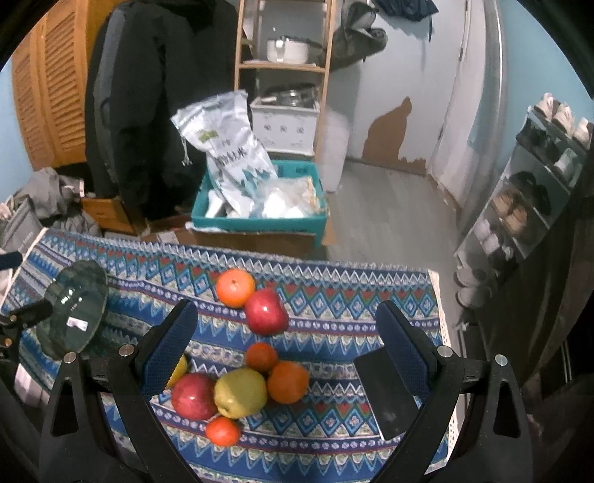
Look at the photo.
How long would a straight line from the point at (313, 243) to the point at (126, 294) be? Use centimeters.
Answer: around 47.8 centimetres
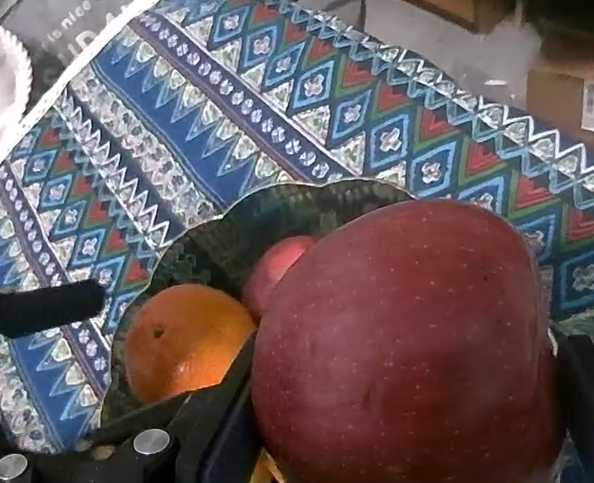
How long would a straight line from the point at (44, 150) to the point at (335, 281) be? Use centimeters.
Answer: around 42.4 centimetres
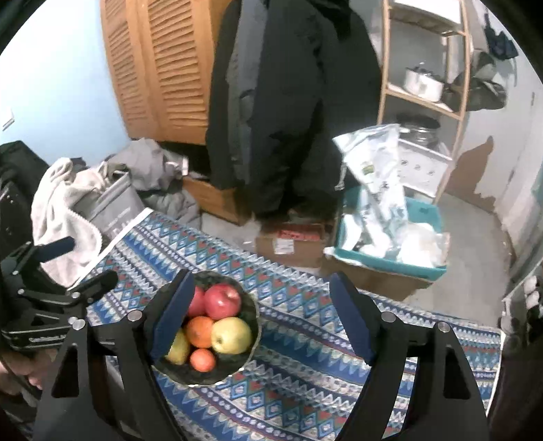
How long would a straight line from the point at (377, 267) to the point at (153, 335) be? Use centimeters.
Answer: around 55.5 centimetres
